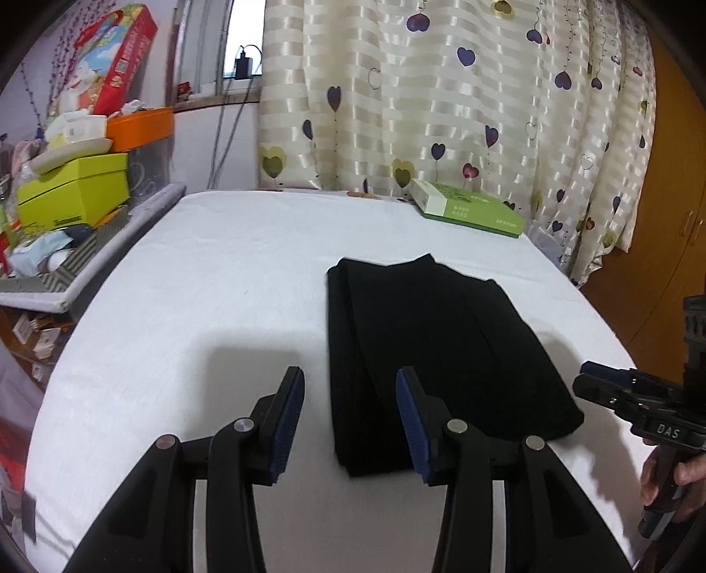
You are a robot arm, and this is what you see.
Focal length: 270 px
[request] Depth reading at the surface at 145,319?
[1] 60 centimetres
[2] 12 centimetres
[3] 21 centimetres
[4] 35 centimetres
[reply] 3
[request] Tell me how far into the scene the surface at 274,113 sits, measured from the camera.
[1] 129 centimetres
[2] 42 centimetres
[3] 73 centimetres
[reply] 2
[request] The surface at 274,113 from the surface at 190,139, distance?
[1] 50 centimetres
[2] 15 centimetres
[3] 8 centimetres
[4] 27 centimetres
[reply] 4
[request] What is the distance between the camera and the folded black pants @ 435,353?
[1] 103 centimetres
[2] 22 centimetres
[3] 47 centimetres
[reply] 2
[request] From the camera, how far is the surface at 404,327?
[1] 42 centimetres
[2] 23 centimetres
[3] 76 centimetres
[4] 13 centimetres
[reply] 2
